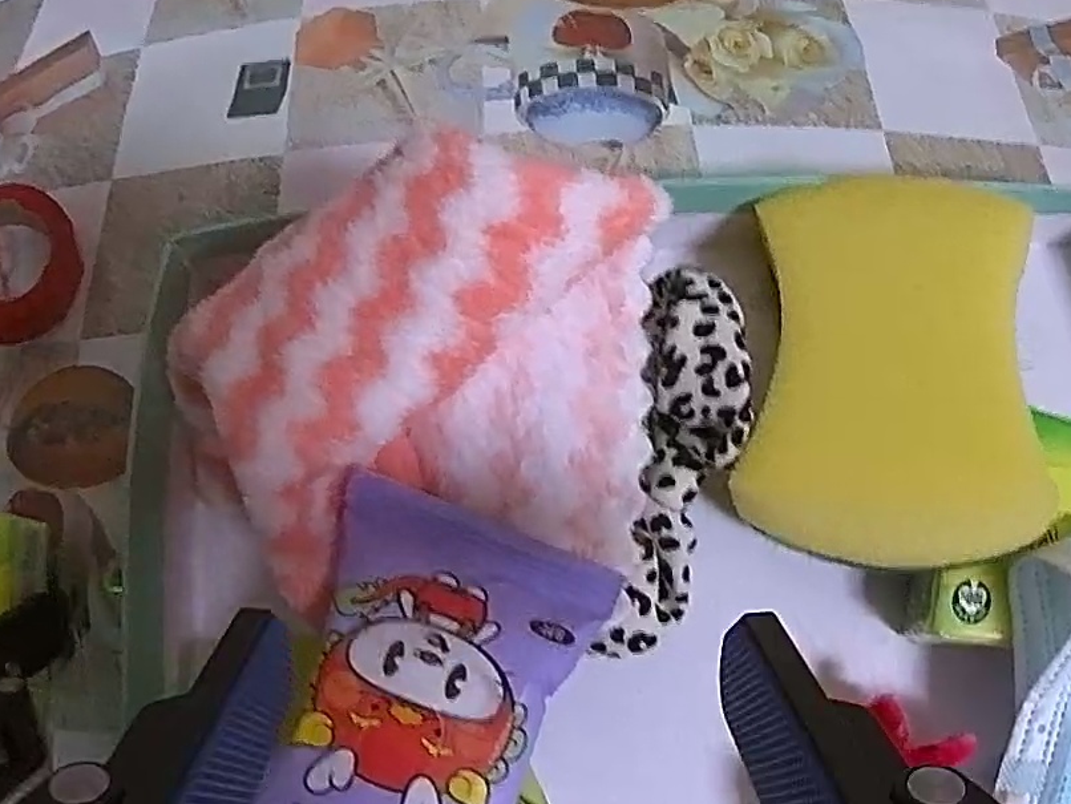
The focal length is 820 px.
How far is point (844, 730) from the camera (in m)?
0.084
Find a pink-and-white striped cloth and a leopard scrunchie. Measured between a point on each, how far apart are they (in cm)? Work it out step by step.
Pink-and-white striped cloth: at (429, 346), depth: about 15.2 cm
Leopard scrunchie: at (684, 428), depth: about 18.2 cm
Difference across the image: about 5.7 cm
Depth difference = 18.2 - 15.2 = 3.0 cm
Straight-line distance = sqrt(difference across the image^2 + depth difference^2) = sqrt(5.7^2 + 3.0^2) = 6.4 cm
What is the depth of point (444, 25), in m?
0.268
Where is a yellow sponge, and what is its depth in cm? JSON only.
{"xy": [889, 360], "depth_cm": 17.5}
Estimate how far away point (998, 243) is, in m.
0.174
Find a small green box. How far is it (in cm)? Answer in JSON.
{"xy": [962, 605], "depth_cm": 17.3}
